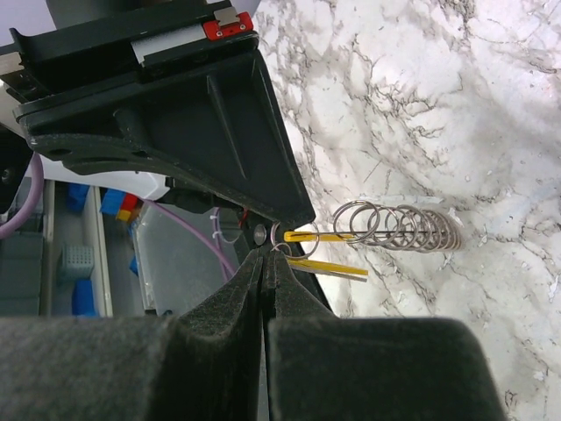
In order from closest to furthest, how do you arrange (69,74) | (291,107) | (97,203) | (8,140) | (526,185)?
(69,74) → (8,140) → (526,185) → (291,107) → (97,203)

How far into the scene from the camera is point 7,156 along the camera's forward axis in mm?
165

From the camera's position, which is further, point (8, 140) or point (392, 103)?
point (392, 103)

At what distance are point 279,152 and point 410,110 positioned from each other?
0.229 m

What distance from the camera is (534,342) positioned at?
0.245 m

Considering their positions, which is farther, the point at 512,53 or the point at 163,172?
the point at 512,53

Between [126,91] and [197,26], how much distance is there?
3.8cm

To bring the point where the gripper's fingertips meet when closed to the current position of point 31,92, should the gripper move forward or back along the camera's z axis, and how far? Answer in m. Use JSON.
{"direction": "back", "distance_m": 0.022}

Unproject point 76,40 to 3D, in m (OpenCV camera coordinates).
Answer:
(-0.075, -0.062, 0.124)

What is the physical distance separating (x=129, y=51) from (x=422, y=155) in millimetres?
271

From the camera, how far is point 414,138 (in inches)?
13.07

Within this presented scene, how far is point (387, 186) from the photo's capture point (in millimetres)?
352

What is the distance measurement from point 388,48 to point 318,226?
212mm

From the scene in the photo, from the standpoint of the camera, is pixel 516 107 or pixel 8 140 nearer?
pixel 8 140

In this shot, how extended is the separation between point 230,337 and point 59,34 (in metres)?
0.136

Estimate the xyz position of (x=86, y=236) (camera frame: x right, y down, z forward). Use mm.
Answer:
(-1321, 163, 2310)

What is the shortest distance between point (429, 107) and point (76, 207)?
8.823 ft

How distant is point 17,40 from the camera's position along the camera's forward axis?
0.116m

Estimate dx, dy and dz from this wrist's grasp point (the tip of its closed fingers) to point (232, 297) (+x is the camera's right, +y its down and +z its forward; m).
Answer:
(-0.006, 0.004, -0.059)

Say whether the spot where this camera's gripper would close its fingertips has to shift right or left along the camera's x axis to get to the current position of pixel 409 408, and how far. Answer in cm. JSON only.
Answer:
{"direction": "right", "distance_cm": 1.8}

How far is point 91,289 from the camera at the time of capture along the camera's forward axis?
202.0 centimetres

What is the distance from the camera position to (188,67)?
141 millimetres

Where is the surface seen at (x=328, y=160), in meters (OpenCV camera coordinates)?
(0.056, -0.063, 0.421)

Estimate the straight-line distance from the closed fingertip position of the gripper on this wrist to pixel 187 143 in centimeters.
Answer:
6.0

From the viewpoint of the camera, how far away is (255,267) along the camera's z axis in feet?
0.379

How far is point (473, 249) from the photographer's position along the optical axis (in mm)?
282

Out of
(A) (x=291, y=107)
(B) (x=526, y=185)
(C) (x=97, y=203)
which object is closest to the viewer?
(B) (x=526, y=185)
